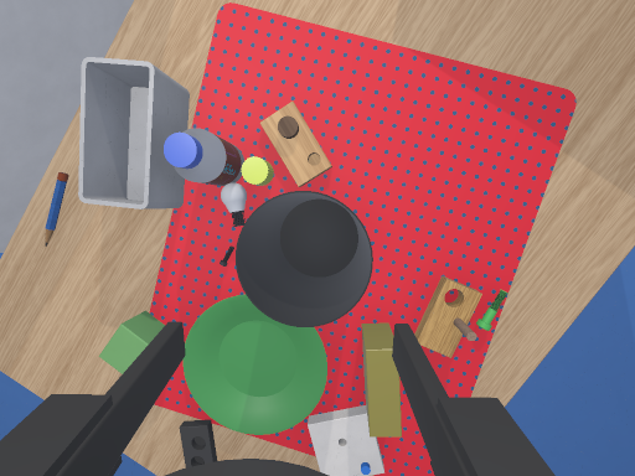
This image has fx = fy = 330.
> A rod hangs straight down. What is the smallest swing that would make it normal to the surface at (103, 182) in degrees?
roughly 90°
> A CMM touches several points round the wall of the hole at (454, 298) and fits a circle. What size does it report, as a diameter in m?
roughly 0.021 m
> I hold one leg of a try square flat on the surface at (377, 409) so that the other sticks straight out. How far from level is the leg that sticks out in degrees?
roughly 90°
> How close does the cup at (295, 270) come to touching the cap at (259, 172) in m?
roughly 0.040 m
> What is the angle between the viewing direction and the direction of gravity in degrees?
roughly 7°
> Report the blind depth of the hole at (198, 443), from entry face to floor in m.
roughly 0.008 m
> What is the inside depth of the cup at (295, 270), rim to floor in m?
roughly 0.152 m
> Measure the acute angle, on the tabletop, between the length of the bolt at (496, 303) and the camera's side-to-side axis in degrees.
roughly 63°
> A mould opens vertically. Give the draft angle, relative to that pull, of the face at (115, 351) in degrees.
roughly 90°
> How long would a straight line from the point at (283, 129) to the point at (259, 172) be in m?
roughly 0.054 m
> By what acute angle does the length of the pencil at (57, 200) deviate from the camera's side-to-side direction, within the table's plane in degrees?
roughly 71°
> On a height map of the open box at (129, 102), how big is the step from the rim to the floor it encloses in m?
roughly 0.069 m
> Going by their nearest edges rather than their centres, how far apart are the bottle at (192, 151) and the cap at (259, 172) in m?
roughly 0.005 m
